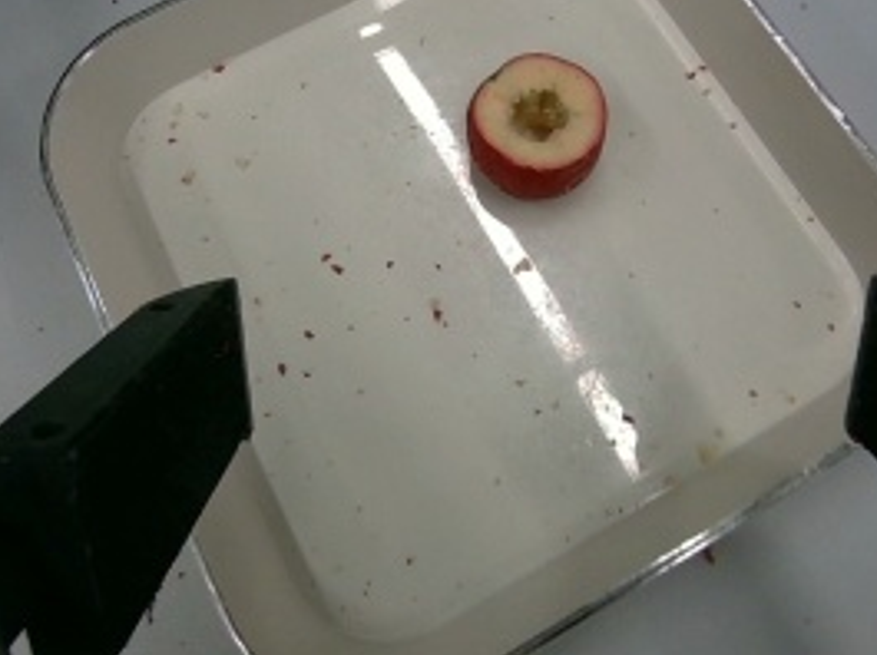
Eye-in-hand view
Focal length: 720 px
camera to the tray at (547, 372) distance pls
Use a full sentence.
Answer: Looking through the camera, the tray at (547, 372) is about 15.0 centimeters away.
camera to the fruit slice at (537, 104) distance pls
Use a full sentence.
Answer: Looking through the camera, the fruit slice at (537, 104) is about 15.1 centimeters away.
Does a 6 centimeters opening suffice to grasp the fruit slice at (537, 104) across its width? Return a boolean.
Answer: True
